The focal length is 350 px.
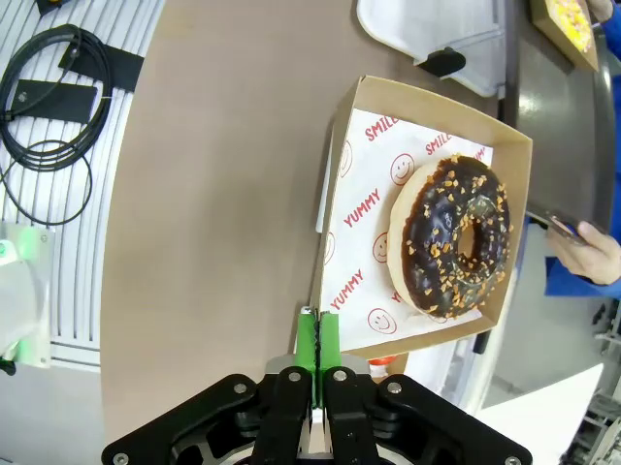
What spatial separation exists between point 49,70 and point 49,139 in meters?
0.116

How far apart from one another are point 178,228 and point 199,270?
0.058 m

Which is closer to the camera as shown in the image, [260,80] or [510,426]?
[260,80]

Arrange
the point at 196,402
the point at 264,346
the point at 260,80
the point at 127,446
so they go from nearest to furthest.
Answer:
the point at 127,446, the point at 196,402, the point at 260,80, the point at 264,346

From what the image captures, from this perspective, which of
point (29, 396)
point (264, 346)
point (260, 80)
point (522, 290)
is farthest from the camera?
point (522, 290)

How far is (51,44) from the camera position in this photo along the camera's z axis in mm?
388

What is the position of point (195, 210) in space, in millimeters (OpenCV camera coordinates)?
(-136, -34, 399)

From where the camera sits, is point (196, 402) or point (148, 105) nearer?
point (196, 402)

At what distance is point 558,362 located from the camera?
8.850 feet

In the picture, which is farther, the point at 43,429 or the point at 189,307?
the point at 43,429

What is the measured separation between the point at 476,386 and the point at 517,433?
2.613 feet

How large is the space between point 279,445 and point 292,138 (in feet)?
1.321

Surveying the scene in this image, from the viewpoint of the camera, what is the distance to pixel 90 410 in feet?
3.465

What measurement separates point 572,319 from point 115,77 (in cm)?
375.4

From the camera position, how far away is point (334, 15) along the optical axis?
42.9cm

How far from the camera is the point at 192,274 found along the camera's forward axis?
40.8 centimetres

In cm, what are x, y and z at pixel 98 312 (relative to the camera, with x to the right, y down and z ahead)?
(-34.9, 12.0, 49.6)

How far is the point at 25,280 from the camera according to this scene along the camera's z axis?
0.398 m

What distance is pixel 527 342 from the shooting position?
232.7 centimetres

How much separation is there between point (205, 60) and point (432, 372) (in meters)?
0.621

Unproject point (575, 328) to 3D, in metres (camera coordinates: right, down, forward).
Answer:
(2.679, 0.904, 2.751)

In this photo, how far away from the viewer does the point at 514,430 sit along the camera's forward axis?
33.40 inches

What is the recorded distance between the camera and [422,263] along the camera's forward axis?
16.8 cm
